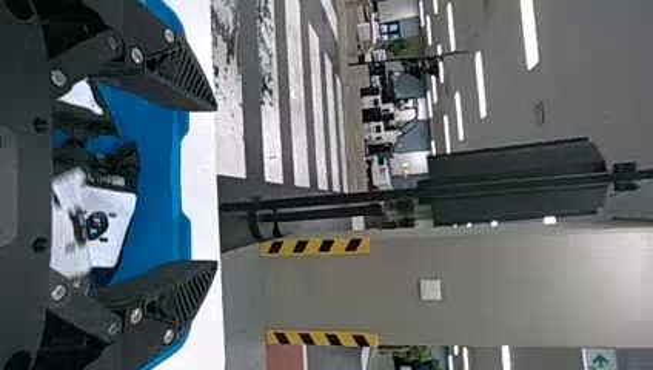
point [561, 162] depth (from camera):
1.44 m
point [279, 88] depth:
3.09 m
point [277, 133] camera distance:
2.98 m
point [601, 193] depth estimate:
1.43 m
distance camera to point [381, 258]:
2.25 m
